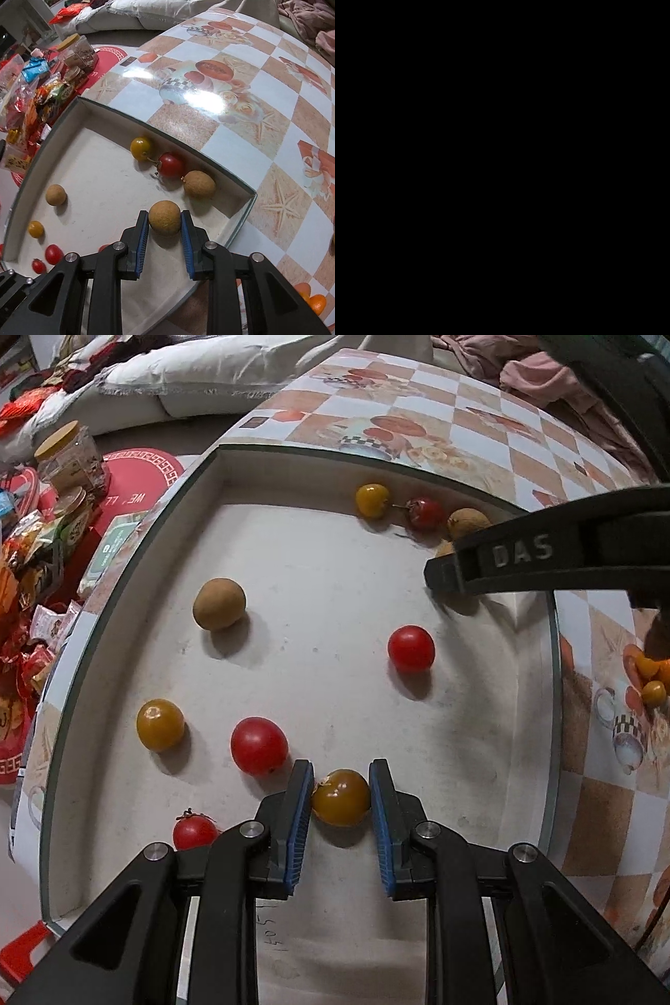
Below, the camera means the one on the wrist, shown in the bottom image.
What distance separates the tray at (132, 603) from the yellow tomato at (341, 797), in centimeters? 13.4
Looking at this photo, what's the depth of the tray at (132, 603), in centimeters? 13.4
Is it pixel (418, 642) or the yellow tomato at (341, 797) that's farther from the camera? pixel (418, 642)
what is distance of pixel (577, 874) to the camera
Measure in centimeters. 11.9
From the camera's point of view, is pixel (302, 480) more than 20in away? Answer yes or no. No.
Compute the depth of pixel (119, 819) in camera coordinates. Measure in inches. 4.5
